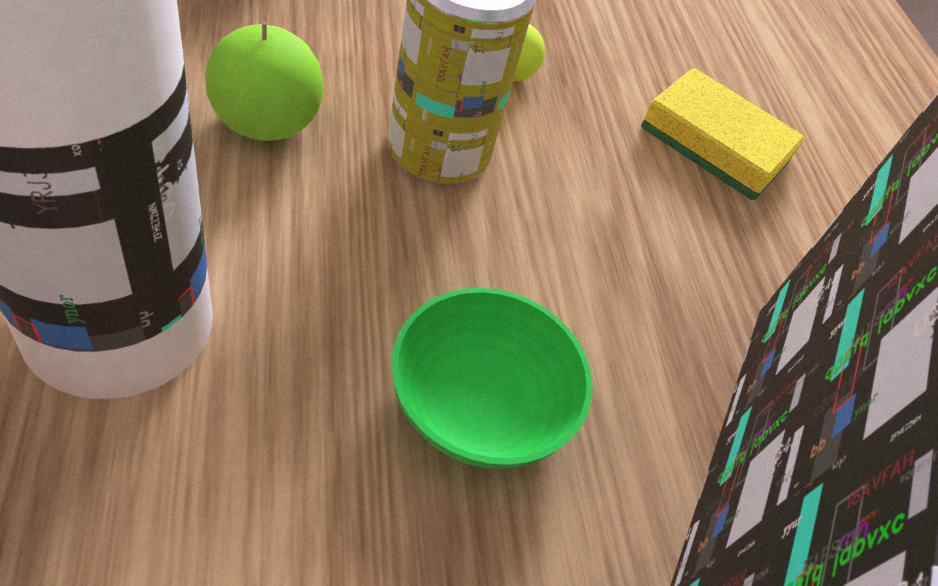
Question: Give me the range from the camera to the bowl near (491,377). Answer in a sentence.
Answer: The camera is separated from the bowl near (491,377) by 0.404 meters.

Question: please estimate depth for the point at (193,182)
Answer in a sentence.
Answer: The point at (193,182) lies at roughly 0.315 meters from the camera.

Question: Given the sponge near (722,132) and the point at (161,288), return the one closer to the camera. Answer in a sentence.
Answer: Of the sponge near (722,132) and the point at (161,288), the one in front from the camera's view is the point at (161,288).

